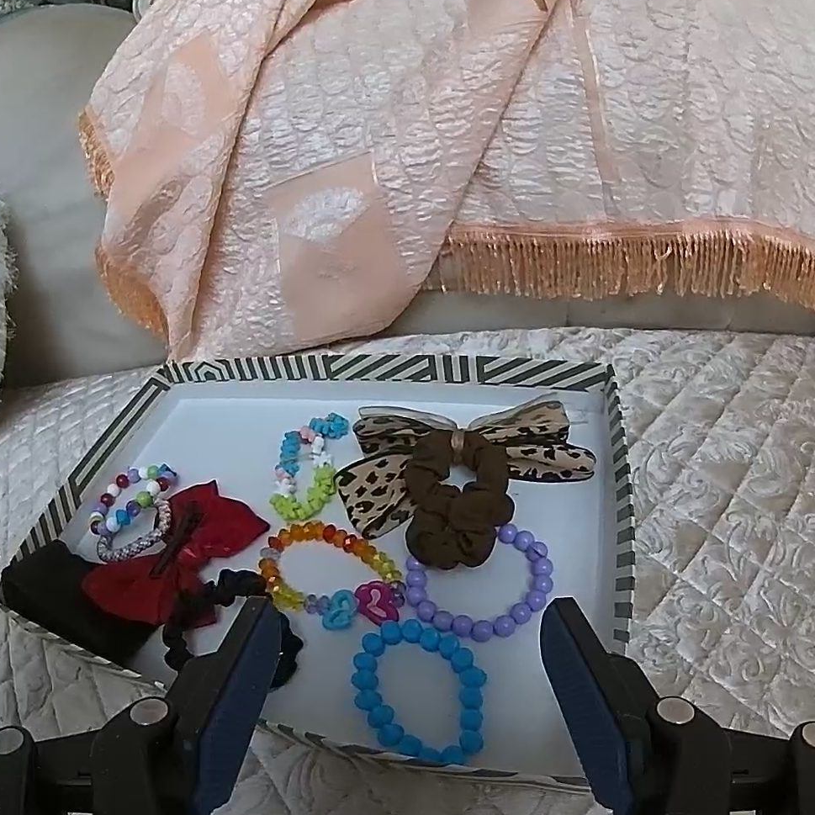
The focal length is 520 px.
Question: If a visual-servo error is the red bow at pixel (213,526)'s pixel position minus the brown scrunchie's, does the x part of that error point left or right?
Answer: Left.

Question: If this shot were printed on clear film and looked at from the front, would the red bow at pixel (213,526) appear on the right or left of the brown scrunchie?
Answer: Left.

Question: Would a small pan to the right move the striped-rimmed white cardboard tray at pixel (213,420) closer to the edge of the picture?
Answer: Yes.

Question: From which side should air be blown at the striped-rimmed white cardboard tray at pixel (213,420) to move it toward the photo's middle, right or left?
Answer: Left.

